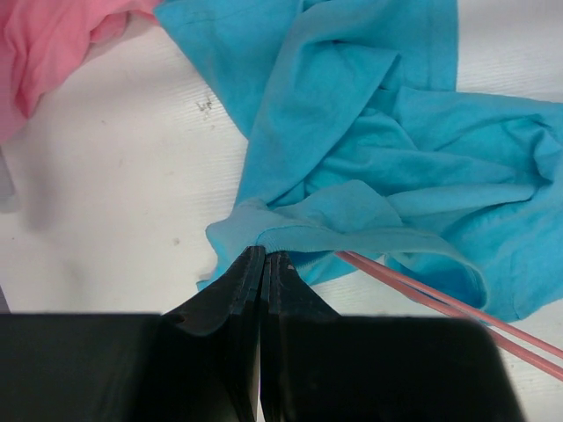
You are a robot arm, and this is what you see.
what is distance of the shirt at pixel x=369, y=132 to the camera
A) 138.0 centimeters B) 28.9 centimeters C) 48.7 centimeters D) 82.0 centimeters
B)
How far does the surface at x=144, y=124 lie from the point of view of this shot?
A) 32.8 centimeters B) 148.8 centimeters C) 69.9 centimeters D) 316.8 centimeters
A)
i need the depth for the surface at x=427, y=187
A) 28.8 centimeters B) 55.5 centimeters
A)
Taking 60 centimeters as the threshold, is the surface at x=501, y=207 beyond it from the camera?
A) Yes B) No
B)
